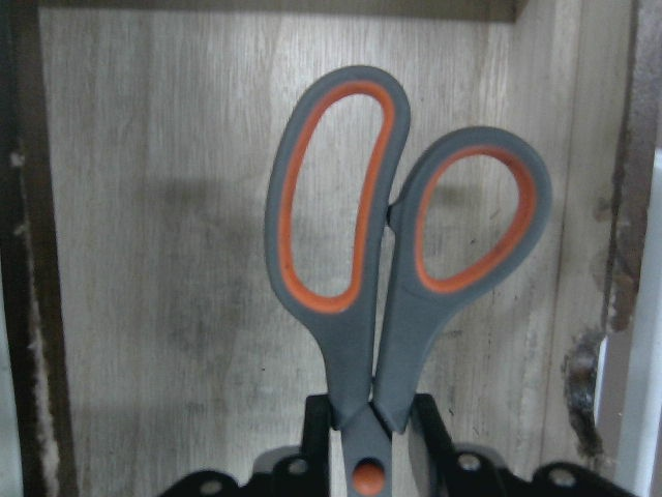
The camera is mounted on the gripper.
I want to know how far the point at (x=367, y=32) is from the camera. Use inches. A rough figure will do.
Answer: Estimated at 8 in.
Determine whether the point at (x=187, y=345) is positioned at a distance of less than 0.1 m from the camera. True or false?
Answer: false
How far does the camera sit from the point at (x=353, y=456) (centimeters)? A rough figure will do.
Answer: It's about 16 cm away.
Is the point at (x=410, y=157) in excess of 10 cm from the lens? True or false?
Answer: true
